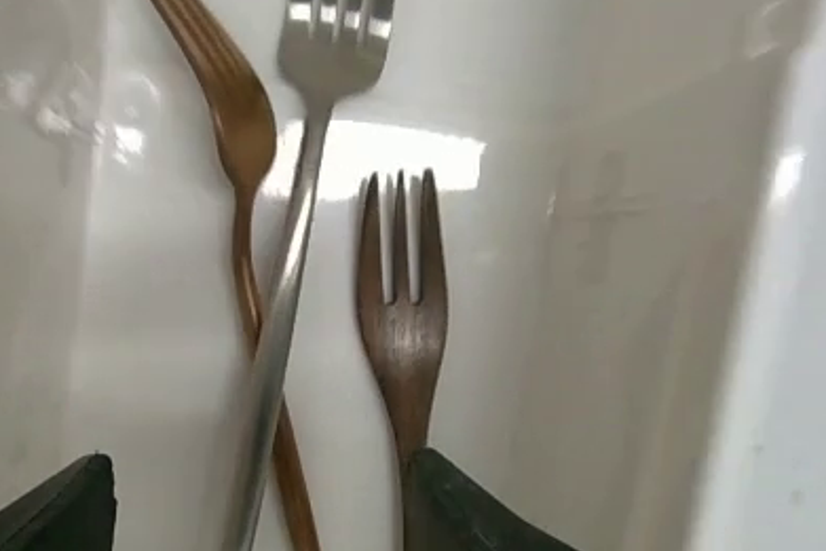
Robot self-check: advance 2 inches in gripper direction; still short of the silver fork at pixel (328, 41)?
yes
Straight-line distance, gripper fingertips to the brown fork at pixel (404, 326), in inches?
About 3.2 inches straight-line.
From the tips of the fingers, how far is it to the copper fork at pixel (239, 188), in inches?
roughly 3.5 inches
